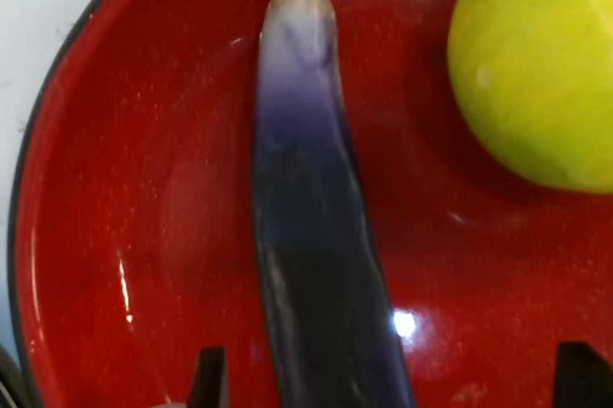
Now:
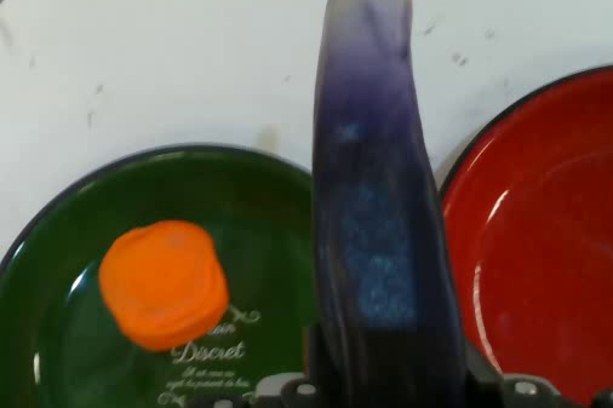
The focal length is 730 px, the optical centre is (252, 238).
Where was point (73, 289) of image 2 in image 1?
out of view
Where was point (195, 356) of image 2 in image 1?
out of view
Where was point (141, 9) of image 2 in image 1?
out of view
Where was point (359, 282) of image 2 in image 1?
moved
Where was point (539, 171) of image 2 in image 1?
[186, 103]
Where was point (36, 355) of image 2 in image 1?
out of view
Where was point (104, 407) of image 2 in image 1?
out of view
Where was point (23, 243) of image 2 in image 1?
out of view
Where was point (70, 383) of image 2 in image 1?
out of view
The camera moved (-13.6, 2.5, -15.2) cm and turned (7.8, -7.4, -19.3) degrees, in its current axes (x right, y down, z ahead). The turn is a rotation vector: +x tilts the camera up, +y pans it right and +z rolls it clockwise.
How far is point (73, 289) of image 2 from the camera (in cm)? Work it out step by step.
In image 1: out of view, so can't triangulate
Estimated depth ≈ 41.0 cm
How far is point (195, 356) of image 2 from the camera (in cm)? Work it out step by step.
In image 1: out of view, so can't triangulate
Estimated depth ≈ 39.7 cm
